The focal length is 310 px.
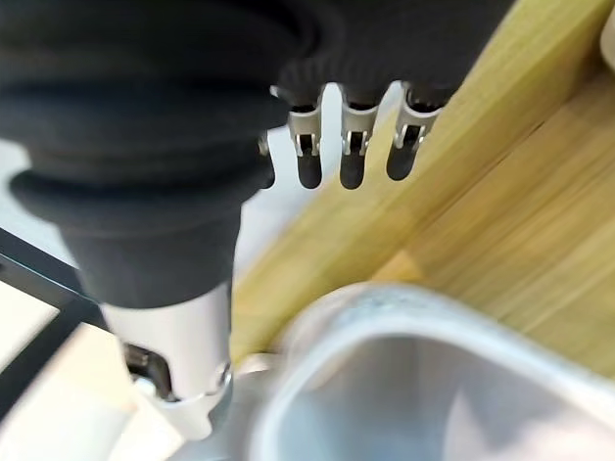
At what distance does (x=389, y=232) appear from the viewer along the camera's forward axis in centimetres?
19.8

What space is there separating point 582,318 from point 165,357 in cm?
14.6

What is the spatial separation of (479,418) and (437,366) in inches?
1.07

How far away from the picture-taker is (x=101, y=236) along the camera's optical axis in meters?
0.044

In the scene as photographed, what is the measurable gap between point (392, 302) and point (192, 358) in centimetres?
11.2

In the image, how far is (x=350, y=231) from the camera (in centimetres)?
18.8

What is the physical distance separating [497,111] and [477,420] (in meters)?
0.155

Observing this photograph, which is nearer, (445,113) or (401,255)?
(445,113)

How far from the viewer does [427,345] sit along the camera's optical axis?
0.531 feet

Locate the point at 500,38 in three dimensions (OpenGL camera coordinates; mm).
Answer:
(92, 91, -152)

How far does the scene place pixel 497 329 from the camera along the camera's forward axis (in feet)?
0.458

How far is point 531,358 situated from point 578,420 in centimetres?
2.5

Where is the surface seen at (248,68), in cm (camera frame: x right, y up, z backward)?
(-0.9, 2.5, -4.8)

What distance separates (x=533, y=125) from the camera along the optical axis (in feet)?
0.601

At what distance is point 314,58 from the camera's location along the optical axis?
0.059m

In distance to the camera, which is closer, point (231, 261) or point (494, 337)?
point (231, 261)

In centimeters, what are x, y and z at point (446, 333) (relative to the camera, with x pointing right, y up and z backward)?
(6.4, -4.8, -14.2)

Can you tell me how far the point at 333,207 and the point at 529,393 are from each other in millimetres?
121

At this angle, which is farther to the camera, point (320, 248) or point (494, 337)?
point (320, 248)

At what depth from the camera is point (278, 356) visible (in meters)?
0.198

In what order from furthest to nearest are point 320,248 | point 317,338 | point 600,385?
1. point 320,248
2. point 317,338
3. point 600,385

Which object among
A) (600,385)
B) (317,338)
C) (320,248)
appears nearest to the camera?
(600,385)

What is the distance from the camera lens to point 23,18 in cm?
3.3
